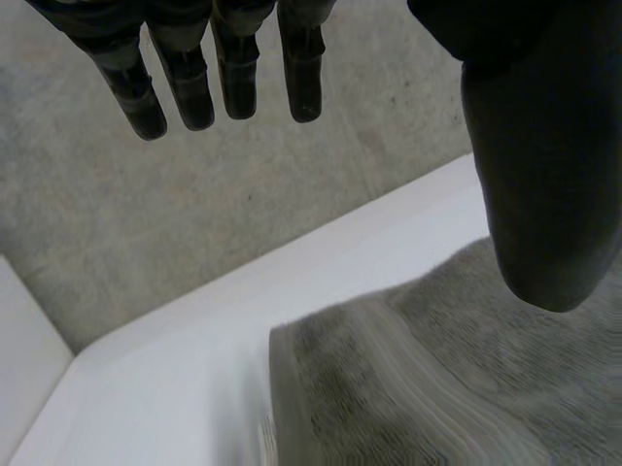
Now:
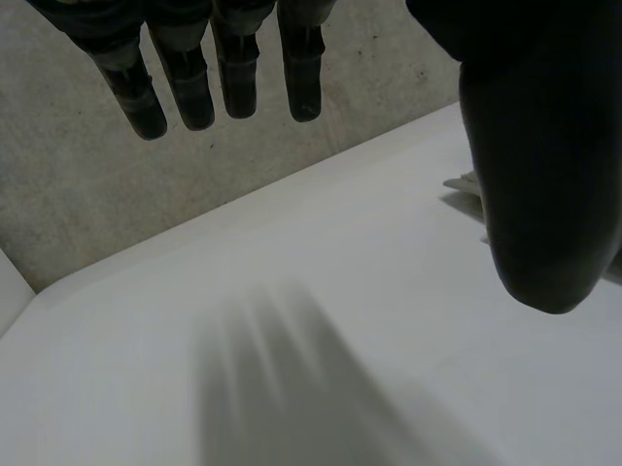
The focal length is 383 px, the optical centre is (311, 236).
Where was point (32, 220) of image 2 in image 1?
[73, 280]
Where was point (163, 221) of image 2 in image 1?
[201, 276]
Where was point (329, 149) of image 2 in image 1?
[366, 196]
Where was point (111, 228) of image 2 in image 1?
[149, 285]
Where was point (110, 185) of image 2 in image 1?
[149, 242]
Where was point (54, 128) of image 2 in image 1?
[97, 188]
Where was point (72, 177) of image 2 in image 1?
[113, 234]
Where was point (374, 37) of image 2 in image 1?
[407, 84]
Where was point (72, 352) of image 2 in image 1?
[123, 431]
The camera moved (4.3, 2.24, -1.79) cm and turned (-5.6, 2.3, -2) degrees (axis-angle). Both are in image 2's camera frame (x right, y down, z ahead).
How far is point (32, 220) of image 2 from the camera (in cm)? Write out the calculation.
Same point in image 1: (73, 280)
Lens distortion: small
With the camera's turn undone = (73, 280) rotated by (5.6, -2.3, 2) degrees = (52, 234)
Parallax in x = 52 - 32 = 20 px
Pixels from centre = 52 - 311 = -259 px
Depth = (focal length * move right - pixels from centre * move ahead) / parallax = (383 * 4.3 - (-259) * (-1.79)) / 20 = (1646.9 - 463.61) / 20 = 1183.29 / 20 = 59.2 cm
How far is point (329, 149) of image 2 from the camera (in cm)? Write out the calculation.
Same point in image 1: (366, 196)
Lens distortion: small
With the camera's turn undone = (366, 196) rotated by (5.6, -2.3, 2) degrees = (353, 160)
Parallax in x = 353 - 329 = 24 px
Pixels from centre = 353 - 311 = 42 px
Depth = (focal length * move right - pixels from centre * move ahead) / parallax = (383 * 4.3 - 42 * (-1.79)) / 24 = (1646.9 - (-75.18)) / 24 = 1722.08 / 24 = 71.8 cm
